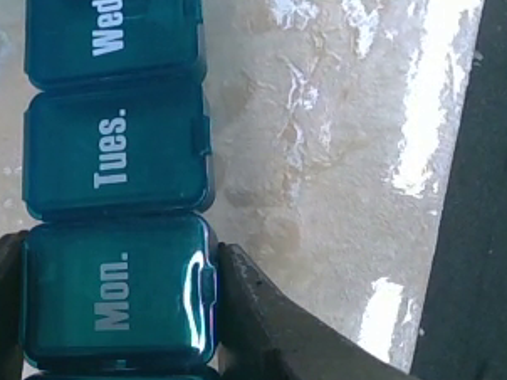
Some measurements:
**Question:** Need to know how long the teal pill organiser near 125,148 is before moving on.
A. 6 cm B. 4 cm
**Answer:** B.

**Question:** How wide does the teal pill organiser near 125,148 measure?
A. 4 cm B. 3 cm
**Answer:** B.

